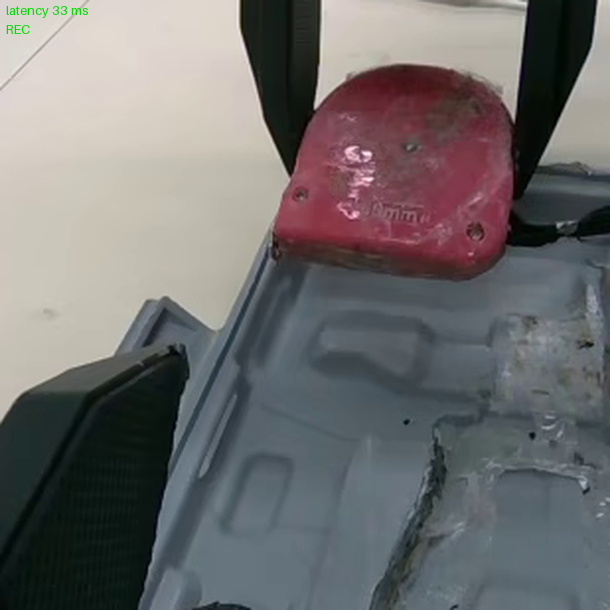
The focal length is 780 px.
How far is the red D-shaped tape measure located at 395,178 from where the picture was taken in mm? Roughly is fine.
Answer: 196 millimetres
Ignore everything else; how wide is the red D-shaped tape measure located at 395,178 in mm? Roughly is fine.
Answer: 56 millimetres
